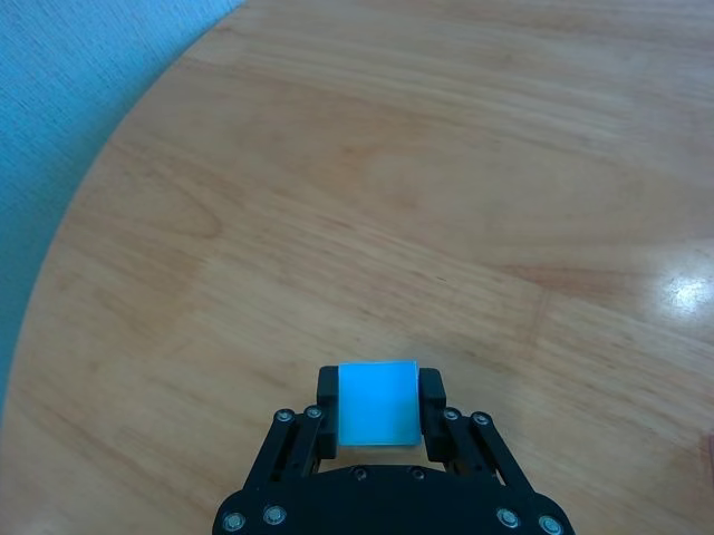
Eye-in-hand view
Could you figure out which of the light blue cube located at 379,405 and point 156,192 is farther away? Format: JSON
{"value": "point 156,192"}

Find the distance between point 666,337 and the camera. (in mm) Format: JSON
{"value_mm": 184}

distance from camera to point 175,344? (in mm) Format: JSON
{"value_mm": 221}

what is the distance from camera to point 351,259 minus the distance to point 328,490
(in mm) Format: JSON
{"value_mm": 114}

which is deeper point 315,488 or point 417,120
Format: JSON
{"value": "point 417,120"}

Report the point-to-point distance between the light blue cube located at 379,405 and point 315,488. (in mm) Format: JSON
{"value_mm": 52}

